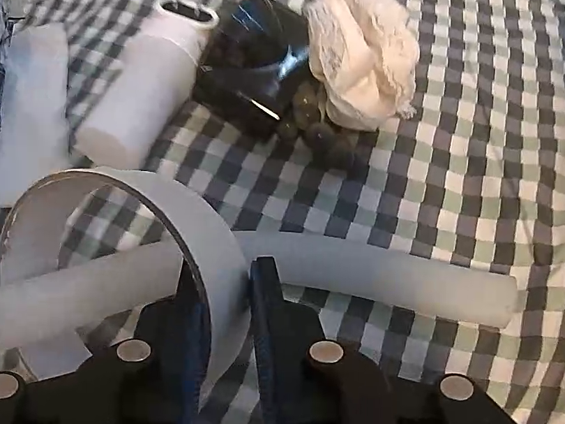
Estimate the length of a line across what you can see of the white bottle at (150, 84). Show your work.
True span ≈ 3.6 cm
Edge pixels: (120, 68), (183, 103)
Span in the image = √((183 - 120)² + (103 - 68)²) = 72 px
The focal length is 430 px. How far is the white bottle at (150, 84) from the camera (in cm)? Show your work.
Depth = focal length · true span / span in the image = 430 · 3.6 / 72 = 21.5 cm
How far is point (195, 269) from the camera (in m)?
0.101
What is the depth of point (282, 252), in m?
0.168
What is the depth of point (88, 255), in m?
0.187
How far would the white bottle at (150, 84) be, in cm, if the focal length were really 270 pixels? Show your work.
Depth = focal length · true span / span in the image = 270 · 3.6 / 72 = 13.5 cm
